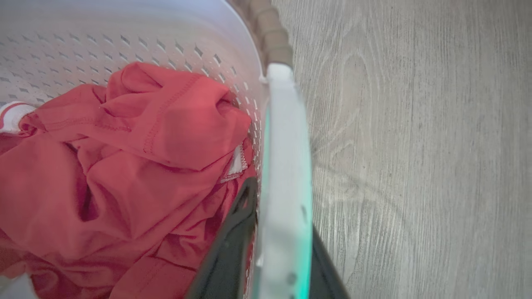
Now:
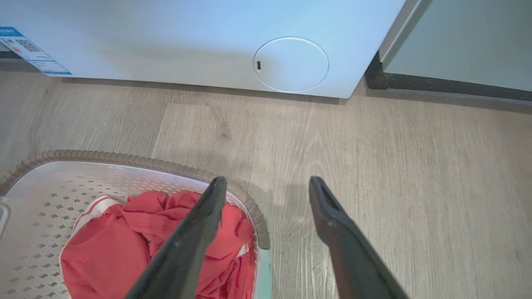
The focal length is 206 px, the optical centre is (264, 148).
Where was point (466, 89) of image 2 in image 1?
out of view
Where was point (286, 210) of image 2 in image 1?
[311, 117]
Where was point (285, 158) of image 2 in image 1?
[310, 47]
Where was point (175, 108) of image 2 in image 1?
out of view
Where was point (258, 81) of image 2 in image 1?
out of view
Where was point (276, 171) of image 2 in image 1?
[297, 64]
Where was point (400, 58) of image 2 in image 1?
out of view
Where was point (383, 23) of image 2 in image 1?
out of view
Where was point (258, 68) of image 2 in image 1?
out of view
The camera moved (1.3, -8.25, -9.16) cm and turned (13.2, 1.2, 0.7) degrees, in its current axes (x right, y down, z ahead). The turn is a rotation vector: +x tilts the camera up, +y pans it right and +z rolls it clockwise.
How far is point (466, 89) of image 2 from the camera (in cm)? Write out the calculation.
Same point in image 1: out of view, so can't triangulate
Estimated depth ≈ 32.5 cm
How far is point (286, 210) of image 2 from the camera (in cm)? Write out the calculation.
Same point in image 1: (311, 117)
Lens distortion: small
Without the rotation = (311, 117) rotated by (-13.2, -1.2, -0.7) degrees = (306, 164)
Disparity in y = 164 - 210 = -46 px
Pixels from centre = 164 - 148 = 16 px
Depth = (focal length × move down - pixels from centre × move ahead) / disparity = (206 × (-8.25) - 16 × (-9.16)) / (-46) = (-1699.5 - (-146.56)) / (-46) = -1552.94 / (-46) = 33.8 cm
